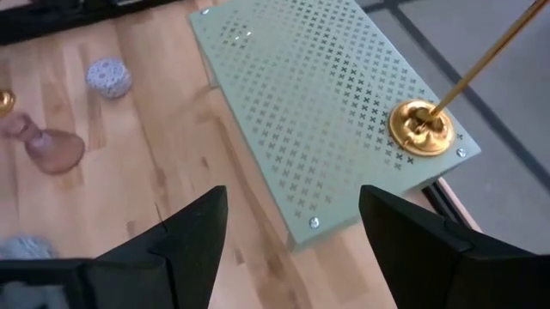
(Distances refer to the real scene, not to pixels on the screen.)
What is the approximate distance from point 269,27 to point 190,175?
232mm

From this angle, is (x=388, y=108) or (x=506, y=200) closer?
(x=388, y=108)

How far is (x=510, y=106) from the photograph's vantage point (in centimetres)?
148.8

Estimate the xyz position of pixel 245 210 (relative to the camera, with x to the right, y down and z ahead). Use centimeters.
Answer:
(-4.0, 7.9, 39.0)

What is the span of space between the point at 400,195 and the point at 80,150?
0.442 metres

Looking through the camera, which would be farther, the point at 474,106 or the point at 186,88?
the point at 474,106

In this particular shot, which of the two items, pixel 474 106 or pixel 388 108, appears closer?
pixel 388 108

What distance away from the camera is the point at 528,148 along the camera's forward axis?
4.522 feet

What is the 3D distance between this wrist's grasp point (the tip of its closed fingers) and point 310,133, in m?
0.186

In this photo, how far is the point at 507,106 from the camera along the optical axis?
1.487m

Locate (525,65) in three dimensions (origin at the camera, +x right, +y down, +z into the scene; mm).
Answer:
(1470, -519, 1615)

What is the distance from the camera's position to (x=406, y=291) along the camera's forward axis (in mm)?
77

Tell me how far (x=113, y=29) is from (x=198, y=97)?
24.3cm

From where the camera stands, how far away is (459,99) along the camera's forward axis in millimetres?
1503

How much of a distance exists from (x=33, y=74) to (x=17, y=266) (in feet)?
2.019

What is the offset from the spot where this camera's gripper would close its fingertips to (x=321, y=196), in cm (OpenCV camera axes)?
(3.4, 2.1, 15.2)

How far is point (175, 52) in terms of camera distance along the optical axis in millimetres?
511

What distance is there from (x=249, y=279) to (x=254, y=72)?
25.5 centimetres

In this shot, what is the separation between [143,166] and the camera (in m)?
0.415

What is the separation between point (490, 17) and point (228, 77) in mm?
2212

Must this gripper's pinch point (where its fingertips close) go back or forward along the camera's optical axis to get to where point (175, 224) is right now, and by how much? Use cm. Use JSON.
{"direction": "back", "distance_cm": 3.6}

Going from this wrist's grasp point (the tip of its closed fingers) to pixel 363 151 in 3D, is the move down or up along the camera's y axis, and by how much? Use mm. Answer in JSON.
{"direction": "up", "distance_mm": 21}

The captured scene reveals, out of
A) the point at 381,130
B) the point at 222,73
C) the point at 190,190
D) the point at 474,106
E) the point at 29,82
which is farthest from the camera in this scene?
the point at 474,106

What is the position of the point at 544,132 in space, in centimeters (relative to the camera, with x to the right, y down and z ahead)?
(139.1, -11.2, 142.2)

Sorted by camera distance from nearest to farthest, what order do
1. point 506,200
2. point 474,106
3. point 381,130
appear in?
1. point 381,130
2. point 506,200
3. point 474,106

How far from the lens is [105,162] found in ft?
1.367

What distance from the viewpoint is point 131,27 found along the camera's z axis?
53.7 centimetres
